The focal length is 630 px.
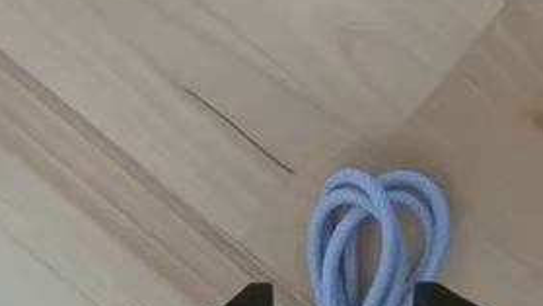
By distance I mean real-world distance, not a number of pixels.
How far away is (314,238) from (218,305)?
4.1 centimetres

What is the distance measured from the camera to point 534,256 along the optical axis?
0.17 m

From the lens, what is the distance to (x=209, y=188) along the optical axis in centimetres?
18.4

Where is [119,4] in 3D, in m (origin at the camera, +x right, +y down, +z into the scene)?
(-0.041, -0.040, 0.178)

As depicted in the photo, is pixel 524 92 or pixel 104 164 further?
pixel 104 164

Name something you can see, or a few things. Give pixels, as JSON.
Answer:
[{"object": "light grey cable", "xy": [357, 287]}]

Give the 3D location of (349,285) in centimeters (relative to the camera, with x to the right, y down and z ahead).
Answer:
(2.2, 3.7, 17.5)

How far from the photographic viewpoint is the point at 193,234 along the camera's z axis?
18.9cm

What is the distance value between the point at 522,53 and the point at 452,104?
21mm

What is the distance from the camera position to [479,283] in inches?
6.81

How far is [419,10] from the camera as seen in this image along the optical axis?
0.527 ft

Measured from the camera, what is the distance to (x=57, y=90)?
0.19m

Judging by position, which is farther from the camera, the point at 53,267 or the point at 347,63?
the point at 53,267

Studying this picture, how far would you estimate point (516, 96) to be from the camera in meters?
0.16

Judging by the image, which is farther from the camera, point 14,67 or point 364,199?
point 14,67

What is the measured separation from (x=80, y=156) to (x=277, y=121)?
0.06 metres

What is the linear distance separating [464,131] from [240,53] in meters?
0.06

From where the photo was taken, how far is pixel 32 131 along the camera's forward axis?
19.2 centimetres
